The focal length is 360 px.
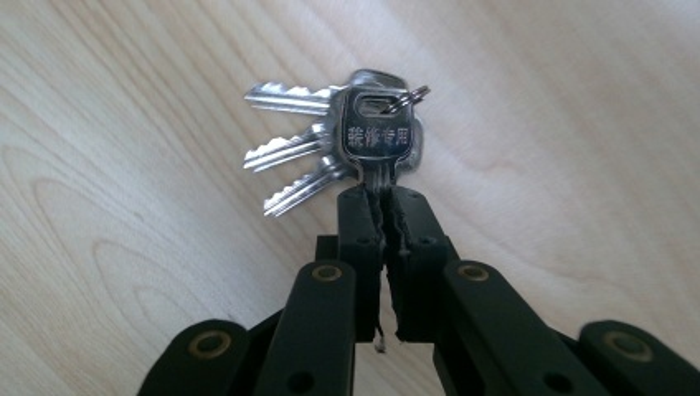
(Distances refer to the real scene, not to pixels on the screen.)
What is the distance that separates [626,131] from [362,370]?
0.12 m

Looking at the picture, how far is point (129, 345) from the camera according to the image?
0.13 meters

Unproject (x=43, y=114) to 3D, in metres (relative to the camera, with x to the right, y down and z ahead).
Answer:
(-0.104, -0.028, 0.122)

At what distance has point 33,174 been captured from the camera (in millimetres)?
124

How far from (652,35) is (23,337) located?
0.24m

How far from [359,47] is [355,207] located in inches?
2.35

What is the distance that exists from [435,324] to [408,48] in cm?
8.6

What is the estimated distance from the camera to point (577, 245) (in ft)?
0.41

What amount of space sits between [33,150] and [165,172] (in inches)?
1.83

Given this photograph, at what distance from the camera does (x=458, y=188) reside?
12.2 cm

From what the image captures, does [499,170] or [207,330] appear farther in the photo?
[499,170]

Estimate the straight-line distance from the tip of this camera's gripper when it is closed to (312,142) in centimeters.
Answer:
3.4

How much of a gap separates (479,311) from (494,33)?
0.10 m

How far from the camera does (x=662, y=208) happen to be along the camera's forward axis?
0.401 feet

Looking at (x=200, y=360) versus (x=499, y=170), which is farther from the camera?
(x=499, y=170)

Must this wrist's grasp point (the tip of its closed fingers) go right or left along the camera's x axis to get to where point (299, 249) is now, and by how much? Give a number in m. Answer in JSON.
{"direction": "left", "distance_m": 0.026}

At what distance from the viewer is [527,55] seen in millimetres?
118

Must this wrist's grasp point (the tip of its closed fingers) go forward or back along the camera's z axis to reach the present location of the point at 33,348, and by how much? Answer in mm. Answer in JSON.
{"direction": "forward", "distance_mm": 18}

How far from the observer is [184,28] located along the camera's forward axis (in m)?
0.12

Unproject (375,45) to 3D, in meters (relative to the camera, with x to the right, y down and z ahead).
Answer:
(0.009, -0.050, 0.118)

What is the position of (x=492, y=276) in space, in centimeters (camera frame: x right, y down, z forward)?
(2.8, 1.6, 7.1)

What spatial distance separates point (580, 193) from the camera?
0.400 feet

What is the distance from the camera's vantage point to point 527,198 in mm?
122

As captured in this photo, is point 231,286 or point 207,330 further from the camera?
point 231,286

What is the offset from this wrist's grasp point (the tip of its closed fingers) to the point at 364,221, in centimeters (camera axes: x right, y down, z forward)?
(-0.5, -0.1, -2.9)
